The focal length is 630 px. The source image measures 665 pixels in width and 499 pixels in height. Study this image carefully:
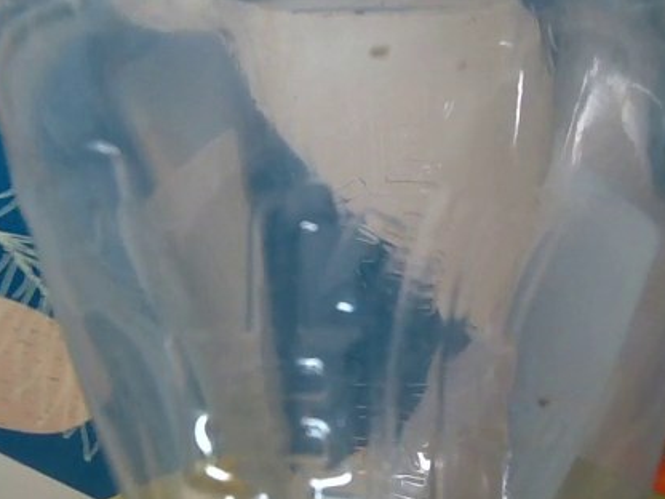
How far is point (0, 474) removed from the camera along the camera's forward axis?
23.01 inches

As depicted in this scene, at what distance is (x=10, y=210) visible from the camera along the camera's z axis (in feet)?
1.164

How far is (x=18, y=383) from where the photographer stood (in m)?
0.475

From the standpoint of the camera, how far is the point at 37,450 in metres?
0.546
